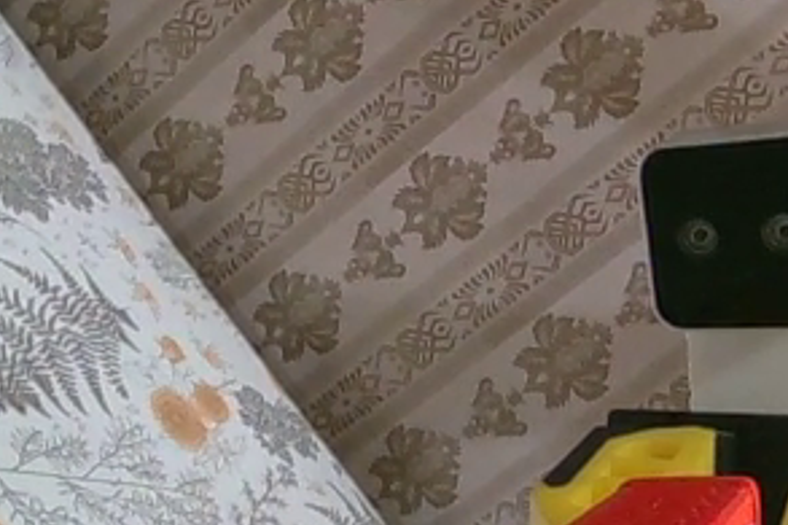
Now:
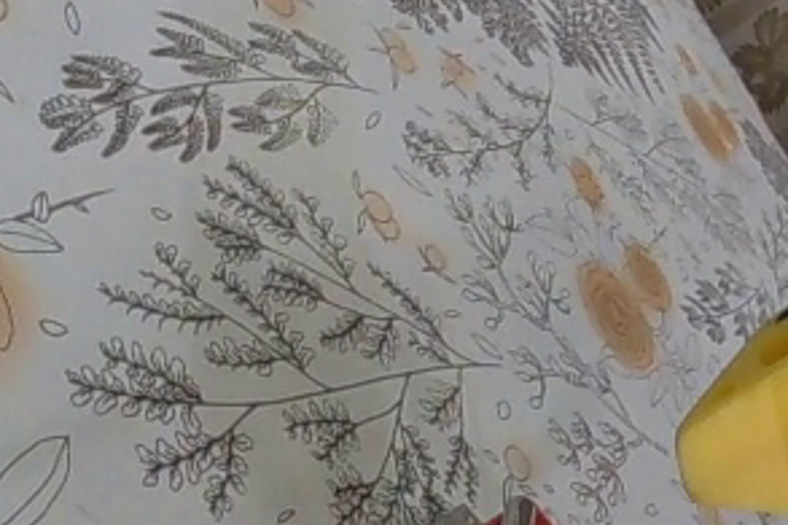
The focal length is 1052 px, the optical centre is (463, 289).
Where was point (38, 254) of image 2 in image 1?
out of view
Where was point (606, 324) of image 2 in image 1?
out of view
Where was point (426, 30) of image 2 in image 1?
out of view
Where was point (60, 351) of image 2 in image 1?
out of view
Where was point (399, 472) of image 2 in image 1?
out of view
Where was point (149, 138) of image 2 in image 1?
out of view
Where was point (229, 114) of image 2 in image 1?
out of view
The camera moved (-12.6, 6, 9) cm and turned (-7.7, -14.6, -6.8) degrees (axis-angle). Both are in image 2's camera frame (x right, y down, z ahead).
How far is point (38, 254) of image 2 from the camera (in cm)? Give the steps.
Match in image 1: out of view, so can't triangulate
Depth by eye: about 16.9 cm
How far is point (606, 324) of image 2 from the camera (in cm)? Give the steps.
Match in image 1: out of view, so can't triangulate
Depth by eye: about 32.3 cm
